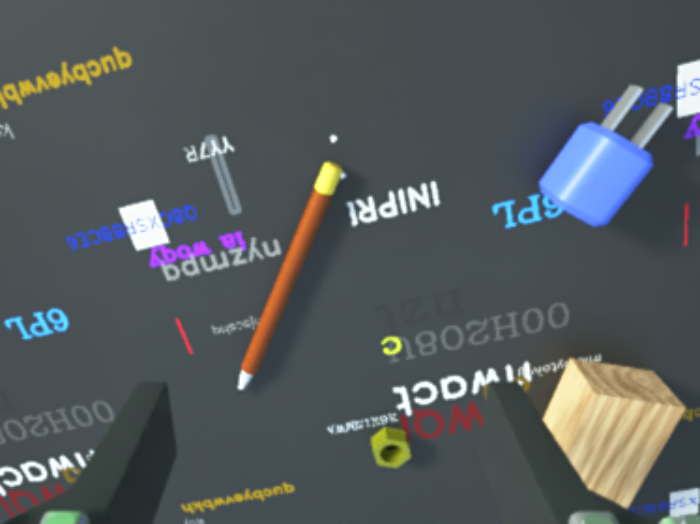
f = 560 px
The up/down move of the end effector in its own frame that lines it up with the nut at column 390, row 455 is 10.3 cm down.
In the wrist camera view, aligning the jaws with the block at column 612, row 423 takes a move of 11.8 cm to the right and 6.6 cm down.
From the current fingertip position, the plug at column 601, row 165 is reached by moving 9.0 cm to the right, 4.1 cm up and 7.9 cm forward.
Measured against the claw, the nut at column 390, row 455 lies right.
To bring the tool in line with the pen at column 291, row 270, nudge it left.
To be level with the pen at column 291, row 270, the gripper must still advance 9.7 cm.
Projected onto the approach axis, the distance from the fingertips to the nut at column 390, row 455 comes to 10.4 cm.
